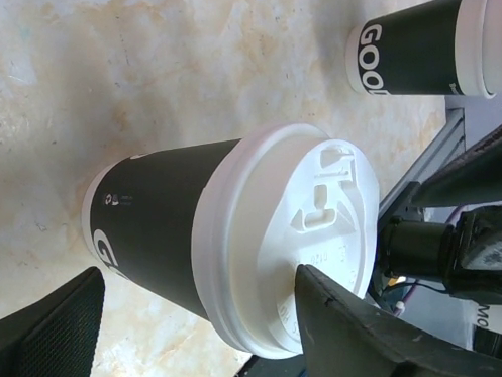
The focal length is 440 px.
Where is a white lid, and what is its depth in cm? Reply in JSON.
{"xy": [288, 204], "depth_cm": 13.7}
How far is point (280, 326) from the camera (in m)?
0.144
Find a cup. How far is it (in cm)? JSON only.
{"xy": [208, 216], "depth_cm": 13.8}
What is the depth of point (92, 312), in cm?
13.2
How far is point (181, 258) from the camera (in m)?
0.151
